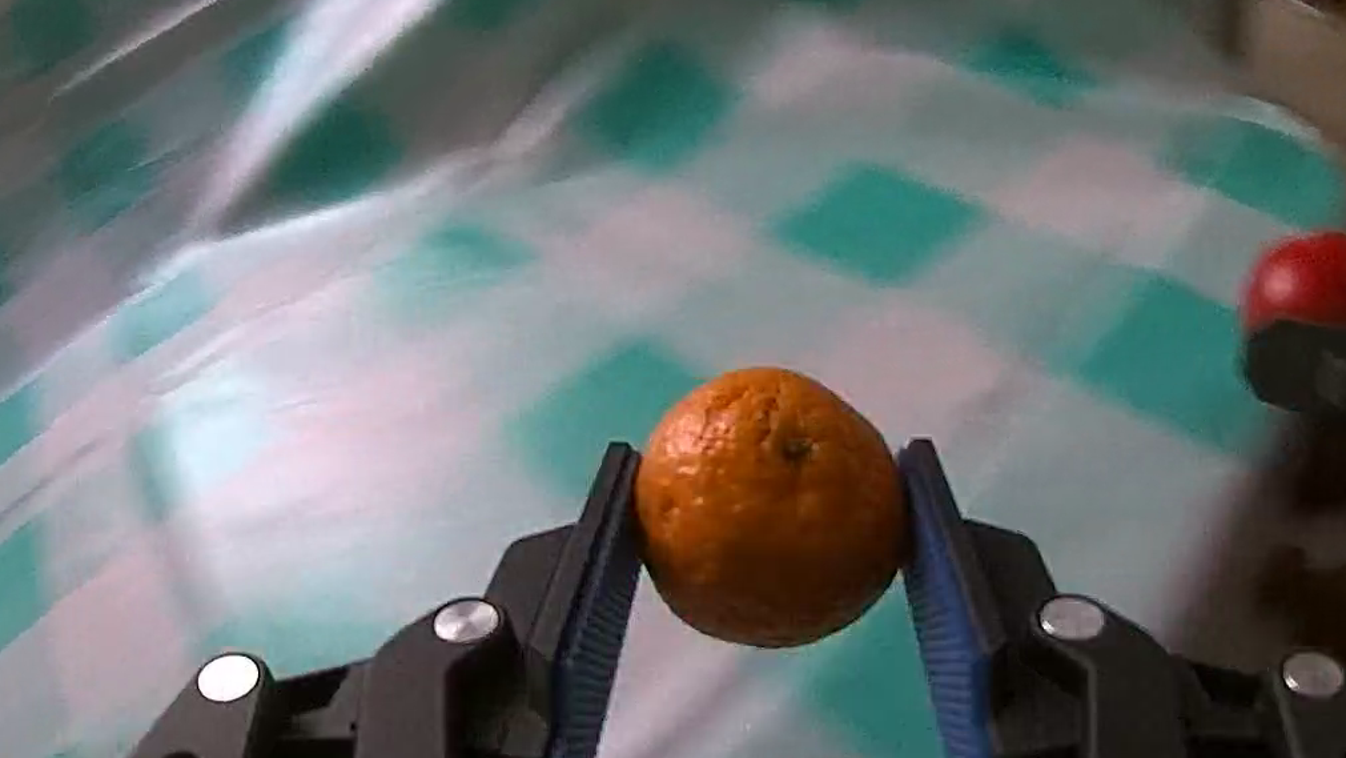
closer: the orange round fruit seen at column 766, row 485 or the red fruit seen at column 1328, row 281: The orange round fruit.
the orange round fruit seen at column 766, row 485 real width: 34 millimeters.
